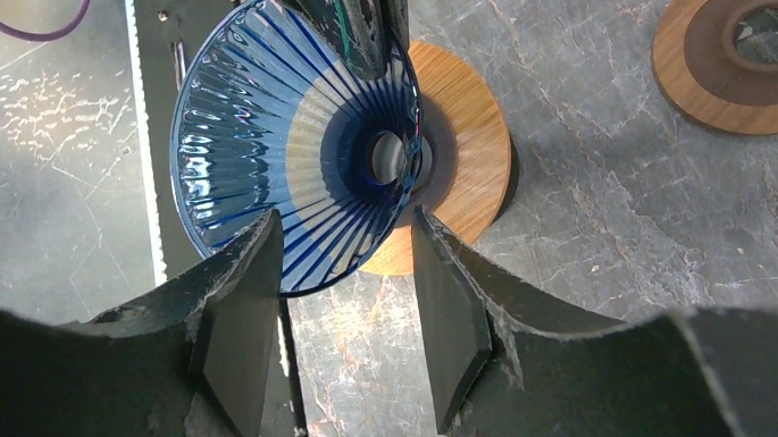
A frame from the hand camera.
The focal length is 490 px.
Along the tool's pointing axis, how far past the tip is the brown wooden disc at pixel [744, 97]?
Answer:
approximately 11.3 cm
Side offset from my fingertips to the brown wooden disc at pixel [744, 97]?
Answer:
21.3 cm right
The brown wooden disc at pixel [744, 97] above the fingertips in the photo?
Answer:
yes
